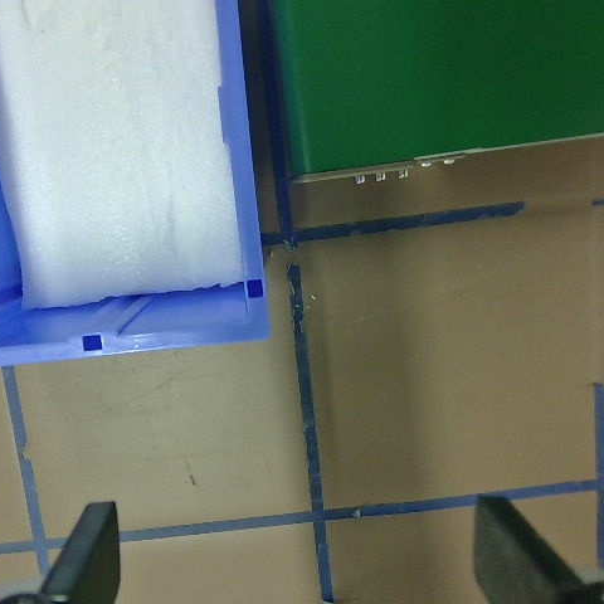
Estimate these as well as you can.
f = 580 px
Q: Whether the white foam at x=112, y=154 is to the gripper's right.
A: No
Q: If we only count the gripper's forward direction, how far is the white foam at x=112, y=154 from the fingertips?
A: About 255 mm
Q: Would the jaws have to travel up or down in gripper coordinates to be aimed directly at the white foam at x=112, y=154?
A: Up
